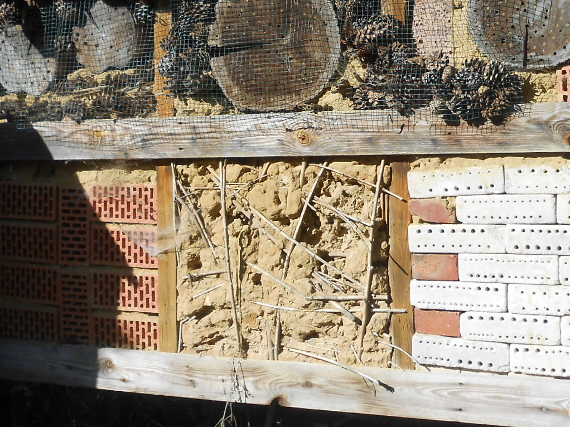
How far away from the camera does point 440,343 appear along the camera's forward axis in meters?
3.71

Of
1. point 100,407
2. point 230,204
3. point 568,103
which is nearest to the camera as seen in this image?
point 568,103

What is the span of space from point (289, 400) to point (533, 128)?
5.16 feet

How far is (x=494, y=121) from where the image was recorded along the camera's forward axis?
3.48 m

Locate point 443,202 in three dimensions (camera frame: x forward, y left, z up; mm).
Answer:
(3637, -643, 48)

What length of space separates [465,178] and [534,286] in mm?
493

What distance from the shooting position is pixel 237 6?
12.7 ft

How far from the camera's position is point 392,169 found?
12.2ft

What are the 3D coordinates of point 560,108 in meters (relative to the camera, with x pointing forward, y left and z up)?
(3.39, -1.05, 0.40)

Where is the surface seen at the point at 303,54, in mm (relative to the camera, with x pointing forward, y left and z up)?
(3759, -80, 678)

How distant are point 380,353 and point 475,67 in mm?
1261

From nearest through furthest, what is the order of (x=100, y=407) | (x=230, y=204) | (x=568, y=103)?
(x=568, y=103) < (x=230, y=204) < (x=100, y=407)

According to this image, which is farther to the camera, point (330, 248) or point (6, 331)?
point (6, 331)

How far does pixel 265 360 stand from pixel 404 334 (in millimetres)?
650

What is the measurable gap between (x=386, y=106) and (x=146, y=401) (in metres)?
2.67

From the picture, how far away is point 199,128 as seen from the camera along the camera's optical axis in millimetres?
3975

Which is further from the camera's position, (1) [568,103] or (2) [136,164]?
(2) [136,164]

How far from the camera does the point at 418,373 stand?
375 centimetres

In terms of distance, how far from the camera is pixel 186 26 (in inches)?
156

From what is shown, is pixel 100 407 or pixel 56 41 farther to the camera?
pixel 100 407

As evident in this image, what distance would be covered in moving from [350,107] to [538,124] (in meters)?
0.77

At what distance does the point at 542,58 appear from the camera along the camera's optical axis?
343 cm

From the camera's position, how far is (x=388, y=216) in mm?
3761
